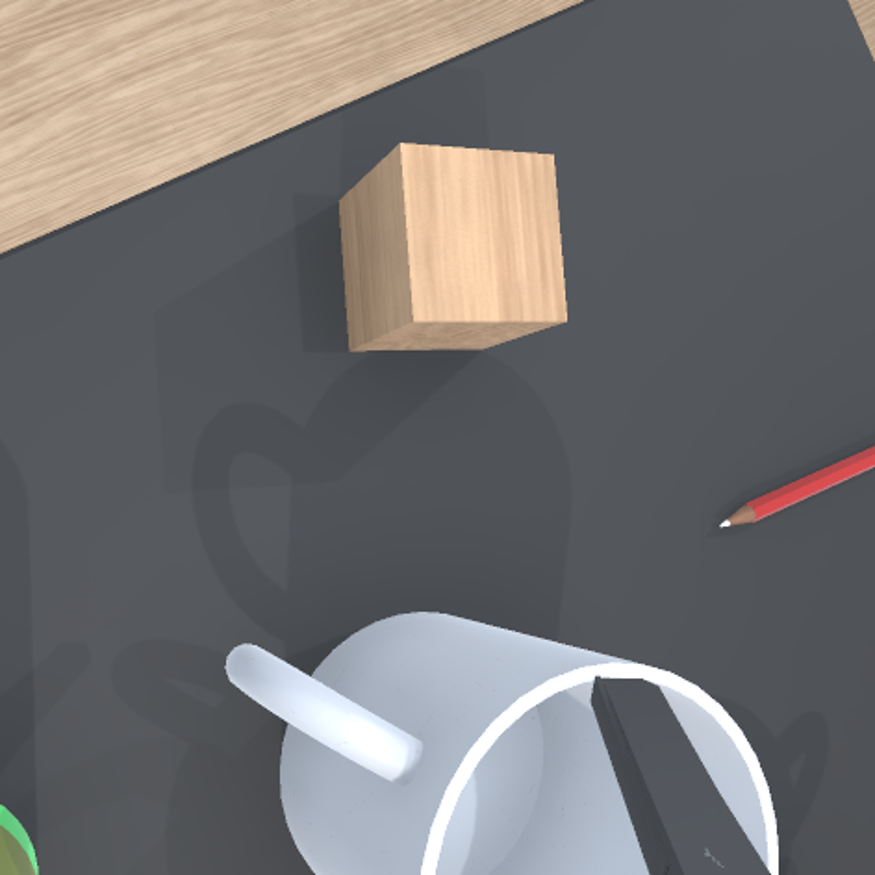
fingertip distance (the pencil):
10.8 inches
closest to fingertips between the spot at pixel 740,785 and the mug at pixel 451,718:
The mug at pixel 451,718
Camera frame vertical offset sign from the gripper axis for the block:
Up
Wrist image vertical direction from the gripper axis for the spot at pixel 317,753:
Down
